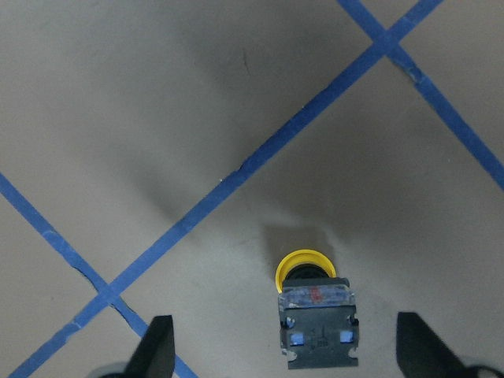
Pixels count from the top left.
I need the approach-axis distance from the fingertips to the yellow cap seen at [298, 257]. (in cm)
about 7.6 cm
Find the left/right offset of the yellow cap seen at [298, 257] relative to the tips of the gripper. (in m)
0.015 m to the right
